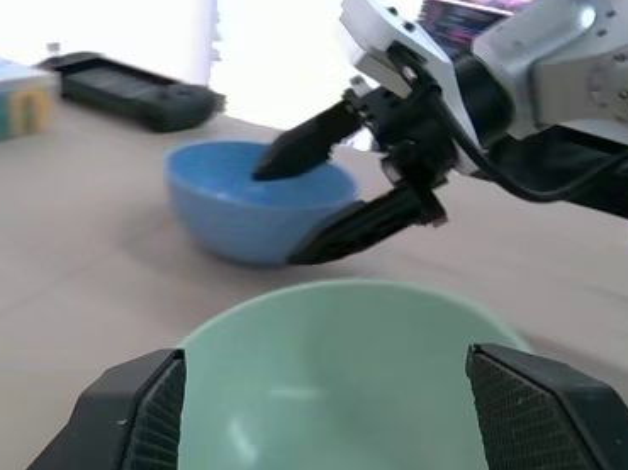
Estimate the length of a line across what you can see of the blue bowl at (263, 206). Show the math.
Actual size ~ 10.2 cm
Edges: (168, 180), (320, 222)
Size in the image = sqrt((320 - 168)**2 + (222 - 180)**2) = 158 px
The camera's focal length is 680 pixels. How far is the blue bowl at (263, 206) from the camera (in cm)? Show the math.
Distance from the camera = focal length * actual size / size in the image = 680 * 10.2 / 158 = 43.9 cm
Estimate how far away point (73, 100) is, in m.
0.758
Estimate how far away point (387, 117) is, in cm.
34.9
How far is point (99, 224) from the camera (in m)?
0.469
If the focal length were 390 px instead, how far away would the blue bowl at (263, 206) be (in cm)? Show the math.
Distance from the camera = focal length * actual size / size in the image = 390 * 10.2 / 158 = 25.2 cm
